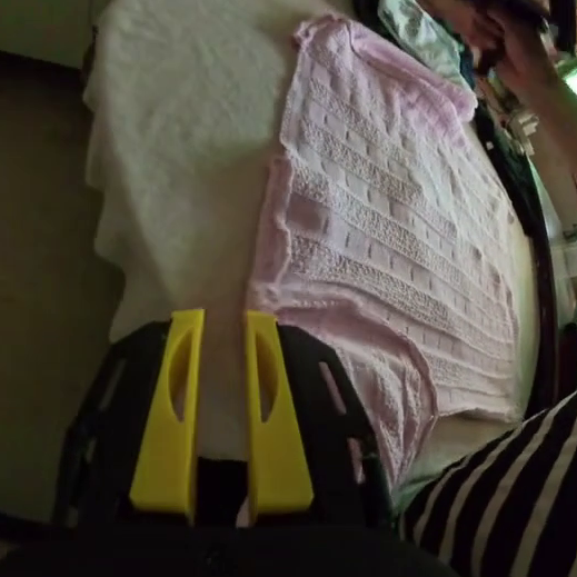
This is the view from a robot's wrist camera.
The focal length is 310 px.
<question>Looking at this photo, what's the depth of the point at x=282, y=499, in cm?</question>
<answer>5.8 cm.</answer>
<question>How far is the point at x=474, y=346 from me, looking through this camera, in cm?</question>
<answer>38.2 cm.</answer>
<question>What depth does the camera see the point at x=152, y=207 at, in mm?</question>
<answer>171 mm.</answer>
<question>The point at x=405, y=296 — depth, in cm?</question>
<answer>29.4 cm.</answer>
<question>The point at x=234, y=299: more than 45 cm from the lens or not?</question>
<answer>No.</answer>
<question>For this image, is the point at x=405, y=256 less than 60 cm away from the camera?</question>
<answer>Yes.</answer>
